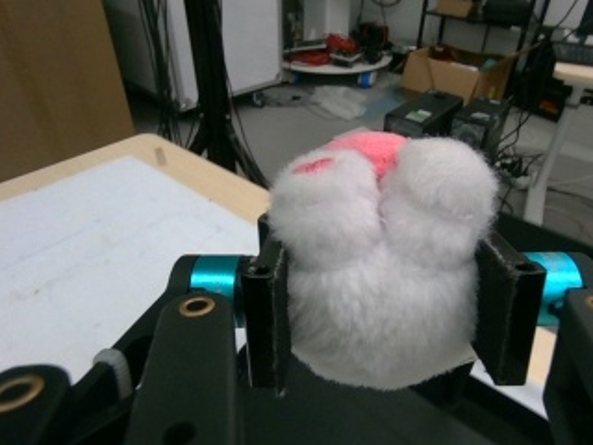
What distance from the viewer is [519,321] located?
7.4 cm

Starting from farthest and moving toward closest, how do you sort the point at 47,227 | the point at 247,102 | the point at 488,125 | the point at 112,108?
1. the point at 247,102
2. the point at 112,108
3. the point at 488,125
4. the point at 47,227

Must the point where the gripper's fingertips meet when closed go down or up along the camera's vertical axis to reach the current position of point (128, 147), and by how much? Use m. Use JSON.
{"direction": "up", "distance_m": 0.132}

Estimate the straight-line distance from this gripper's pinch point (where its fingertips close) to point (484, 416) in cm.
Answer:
26.1

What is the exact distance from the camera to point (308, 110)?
2484 mm

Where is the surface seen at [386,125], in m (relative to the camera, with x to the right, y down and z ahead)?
(0.346, -0.372, 1.518)

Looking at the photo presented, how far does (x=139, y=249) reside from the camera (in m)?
0.464

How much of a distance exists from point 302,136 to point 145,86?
2.956 ft

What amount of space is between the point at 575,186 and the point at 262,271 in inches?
83.76

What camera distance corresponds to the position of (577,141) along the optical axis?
1470 millimetres

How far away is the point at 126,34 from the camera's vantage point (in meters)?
2.136

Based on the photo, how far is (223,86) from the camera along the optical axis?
1412 millimetres

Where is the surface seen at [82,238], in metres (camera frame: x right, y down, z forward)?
(-0.243, 0.018, 0.481)

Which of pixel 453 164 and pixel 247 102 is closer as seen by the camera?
pixel 453 164

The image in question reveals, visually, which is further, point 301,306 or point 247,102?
point 247,102

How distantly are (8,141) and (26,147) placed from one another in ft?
0.216

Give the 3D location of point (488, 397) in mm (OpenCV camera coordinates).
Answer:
(144, 132, 290)

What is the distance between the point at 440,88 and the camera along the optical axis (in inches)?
90.89

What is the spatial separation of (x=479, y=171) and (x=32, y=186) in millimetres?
652

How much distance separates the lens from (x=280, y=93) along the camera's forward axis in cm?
265.3

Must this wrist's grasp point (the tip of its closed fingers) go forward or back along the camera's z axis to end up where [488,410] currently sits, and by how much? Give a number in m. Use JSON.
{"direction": "forward", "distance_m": 0.183}

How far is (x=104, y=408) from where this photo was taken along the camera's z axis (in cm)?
6.2

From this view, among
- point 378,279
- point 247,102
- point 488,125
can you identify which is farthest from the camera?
point 247,102

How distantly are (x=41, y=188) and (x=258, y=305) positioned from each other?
0.619 metres

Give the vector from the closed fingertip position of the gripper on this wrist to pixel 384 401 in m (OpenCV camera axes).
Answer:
(0.050, 0.133, 0.198)

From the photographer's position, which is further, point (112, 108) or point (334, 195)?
point (112, 108)

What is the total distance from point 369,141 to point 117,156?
25.68 inches
